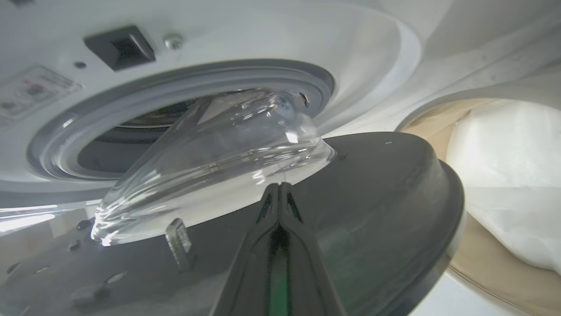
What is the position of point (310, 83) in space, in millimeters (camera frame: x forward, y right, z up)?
(193, 26, 65)

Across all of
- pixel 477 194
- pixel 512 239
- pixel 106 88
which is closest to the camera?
pixel 106 88

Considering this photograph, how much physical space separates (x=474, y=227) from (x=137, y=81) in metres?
0.490

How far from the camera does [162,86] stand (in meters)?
0.147

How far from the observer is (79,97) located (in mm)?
137

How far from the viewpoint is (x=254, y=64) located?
146 millimetres

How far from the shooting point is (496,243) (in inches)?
12.65

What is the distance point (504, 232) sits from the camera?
0.304 metres

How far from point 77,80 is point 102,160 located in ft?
0.674

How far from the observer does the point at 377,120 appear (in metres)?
0.394

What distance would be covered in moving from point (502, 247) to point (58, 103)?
0.534 m

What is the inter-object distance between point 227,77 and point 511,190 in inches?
15.75

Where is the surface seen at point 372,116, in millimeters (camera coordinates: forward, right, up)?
(377, 157, 72)

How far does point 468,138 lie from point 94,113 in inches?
18.45

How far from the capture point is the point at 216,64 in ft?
0.443

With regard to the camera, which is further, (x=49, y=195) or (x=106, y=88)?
(x=49, y=195)

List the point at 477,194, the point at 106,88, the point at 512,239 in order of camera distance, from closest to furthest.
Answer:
the point at 106,88
the point at 512,239
the point at 477,194

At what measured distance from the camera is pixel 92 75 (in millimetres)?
117

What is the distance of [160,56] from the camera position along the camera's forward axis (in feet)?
0.377

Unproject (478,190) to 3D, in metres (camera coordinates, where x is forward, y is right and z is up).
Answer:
(0.339, 0.312, -0.052)

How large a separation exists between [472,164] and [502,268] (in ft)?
0.503

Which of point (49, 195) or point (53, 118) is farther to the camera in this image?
point (49, 195)
